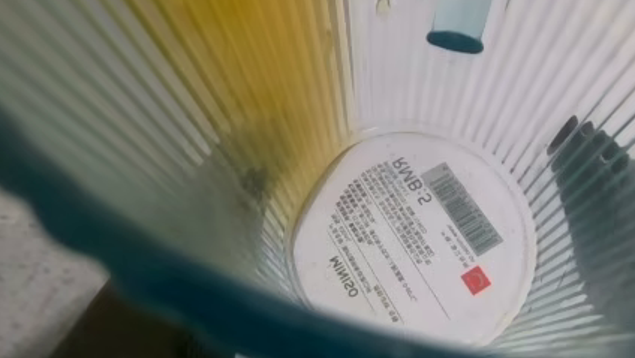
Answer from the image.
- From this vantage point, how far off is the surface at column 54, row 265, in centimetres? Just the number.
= 27.7
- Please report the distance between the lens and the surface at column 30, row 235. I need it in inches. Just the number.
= 9.8
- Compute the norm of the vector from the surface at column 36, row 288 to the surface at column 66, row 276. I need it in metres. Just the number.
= 0.018
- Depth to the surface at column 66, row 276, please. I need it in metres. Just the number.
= 0.290
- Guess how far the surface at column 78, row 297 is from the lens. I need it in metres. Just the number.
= 0.310
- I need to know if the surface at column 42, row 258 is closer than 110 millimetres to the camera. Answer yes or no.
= no
